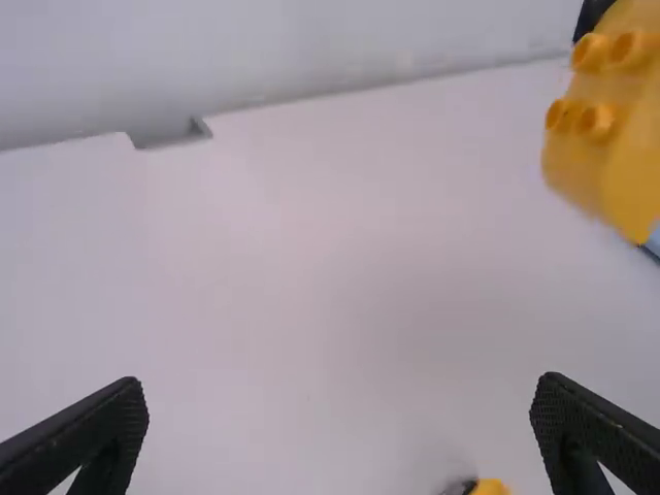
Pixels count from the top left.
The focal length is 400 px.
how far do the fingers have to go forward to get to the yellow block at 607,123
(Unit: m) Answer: 0.030 metres from the fingertips.
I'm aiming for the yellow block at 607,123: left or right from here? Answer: Right.
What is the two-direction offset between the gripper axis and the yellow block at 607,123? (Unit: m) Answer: It's 0.065 metres right and 0.058 metres up.
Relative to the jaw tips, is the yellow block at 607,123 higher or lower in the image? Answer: In the image, the yellow block at 607,123 appears higher than the jaw tips.
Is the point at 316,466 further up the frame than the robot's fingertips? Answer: No.
